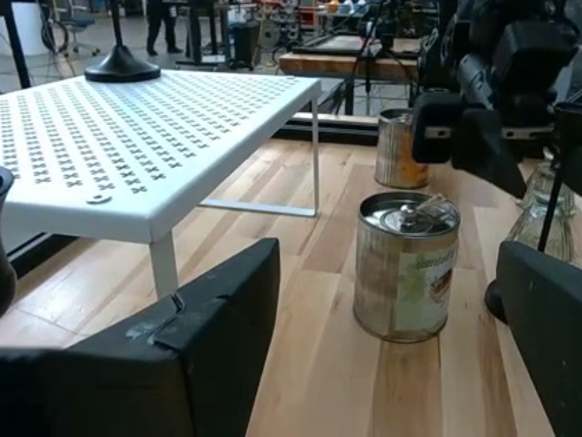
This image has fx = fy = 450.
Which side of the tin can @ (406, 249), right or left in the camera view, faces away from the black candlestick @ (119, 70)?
right

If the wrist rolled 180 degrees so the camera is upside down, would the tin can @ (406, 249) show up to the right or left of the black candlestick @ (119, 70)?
left

